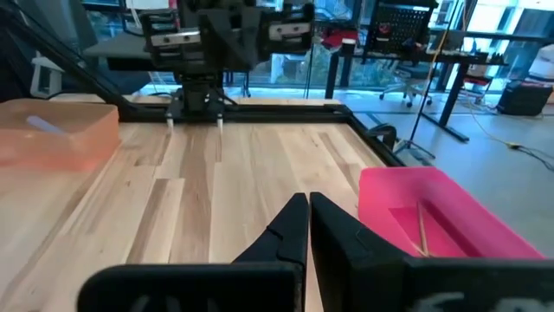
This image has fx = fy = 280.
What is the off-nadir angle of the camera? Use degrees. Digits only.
60

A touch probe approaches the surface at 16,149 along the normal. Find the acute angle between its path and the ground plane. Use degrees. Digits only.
2

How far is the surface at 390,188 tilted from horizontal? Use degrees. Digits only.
83

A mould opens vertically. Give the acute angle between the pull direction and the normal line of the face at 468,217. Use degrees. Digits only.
89

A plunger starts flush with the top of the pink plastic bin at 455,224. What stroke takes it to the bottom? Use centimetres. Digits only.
6.6

